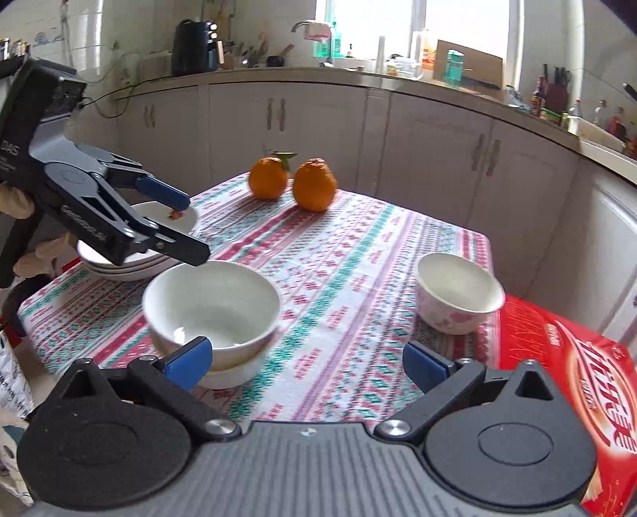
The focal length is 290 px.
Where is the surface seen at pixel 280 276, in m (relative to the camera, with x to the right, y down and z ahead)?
(-0.034, 0.004, 0.368)

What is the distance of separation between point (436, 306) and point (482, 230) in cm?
93.2

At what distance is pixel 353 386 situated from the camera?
24.6 cm

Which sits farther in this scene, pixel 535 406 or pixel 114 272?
pixel 114 272

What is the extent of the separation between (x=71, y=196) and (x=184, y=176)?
156.5 cm

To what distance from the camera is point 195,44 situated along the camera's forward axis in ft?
3.446

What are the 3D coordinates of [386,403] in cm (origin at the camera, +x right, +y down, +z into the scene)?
(6.7, 11.3, 23.3)

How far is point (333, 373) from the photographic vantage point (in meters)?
0.257

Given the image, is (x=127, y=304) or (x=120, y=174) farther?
(x=127, y=304)

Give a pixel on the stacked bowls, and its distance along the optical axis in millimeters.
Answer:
[211, 306], 269 millimeters

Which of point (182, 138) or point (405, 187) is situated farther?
point (182, 138)

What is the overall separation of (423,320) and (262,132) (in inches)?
44.32

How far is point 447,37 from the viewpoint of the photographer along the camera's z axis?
1.026 metres

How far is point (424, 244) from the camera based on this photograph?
1.524 ft

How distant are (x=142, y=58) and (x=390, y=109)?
59.37 inches

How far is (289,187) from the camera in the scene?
1.996 feet

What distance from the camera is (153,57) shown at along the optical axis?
1.192 metres

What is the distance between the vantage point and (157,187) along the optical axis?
0.746 feet
